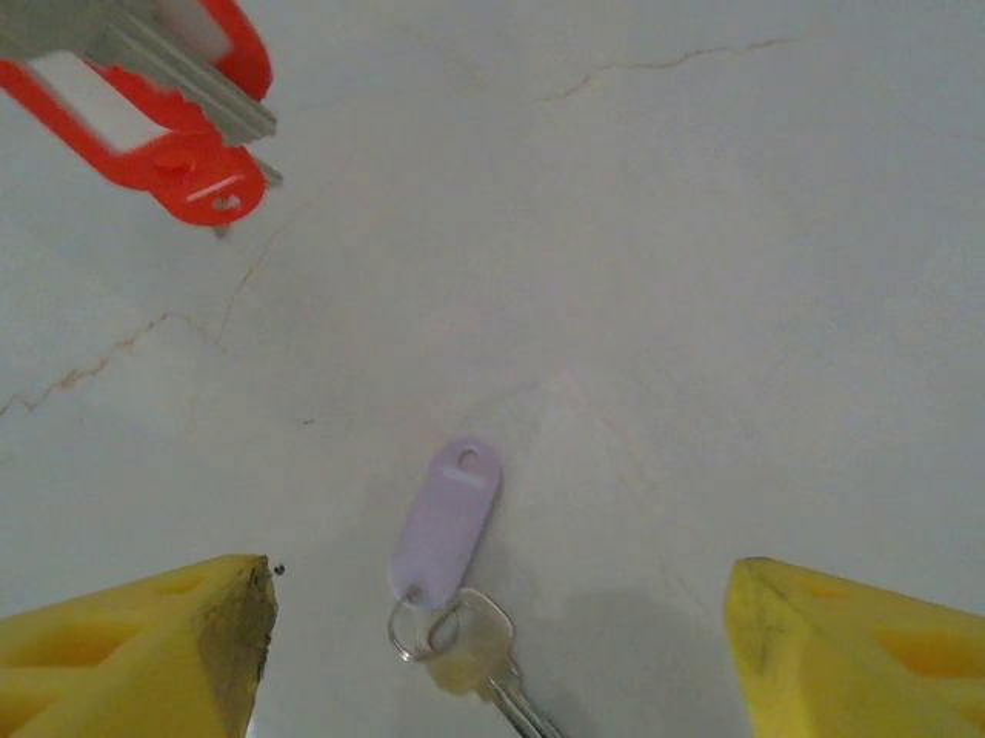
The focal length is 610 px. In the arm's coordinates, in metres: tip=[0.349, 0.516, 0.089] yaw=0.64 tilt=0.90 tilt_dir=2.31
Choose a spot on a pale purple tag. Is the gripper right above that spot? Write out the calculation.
Pale purple tag: pixel (447, 520)
Spot straight below the gripper: (530, 609)
Error right in the image ≈ -0.023 m
Error up in the image ≈ 0.024 m
Image right, in the arm's axes = (cos(yaw), sin(yaw)) = (cos(0.64), sin(0.64)) = (0.802, 0.597)
Image up, in the arm's axes = (-sin(yaw), cos(yaw)) = (-0.597, 0.802)
Move = error right * image right + error up * image up = -0.023 * (0.802, 0.597) + 0.024 * (-0.597, 0.802) = (-0.033, 0.006) m
Goal = tip + move = (0.349, 0.516) + (-0.033, 0.006) = (0.316, 0.522) m
Distance to move = sqrt((-0.033)^2 + 0.006^2) = 0.034 m
Lined up (within 0.02 m)? 0.034 >= 0.02, so no
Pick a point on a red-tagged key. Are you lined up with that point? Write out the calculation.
Red-tagged key: pixel (154, 116)
Spot straight below the gripper: (530, 609)
Error right in the image ≈ -0.068 m
Error up in the image ≈ 0.088 m
Image right, in the arm's axes = (cos(yaw), sin(yaw)) = (cos(0.64), sin(0.64)) = (0.802, 0.597)
Image up, in the arm's axes = (-sin(yaw), cos(yaw)) = (-0.597, 0.802)
Move = error right * image right + error up * image up = -0.068 * (0.802, 0.597) + 0.088 * (-0.597, 0.802) = (-0.107, 0.030) m
Goal = tip + move = (0.349, 0.516) + (-0.107, 0.030) = (0.242, 0.546) m
Distance to move = sqrt((-0.107)^2 + 0.030^2) = 0.111 m
Lined up (within 0.02 m)? 0.111 >= 0.02, so no
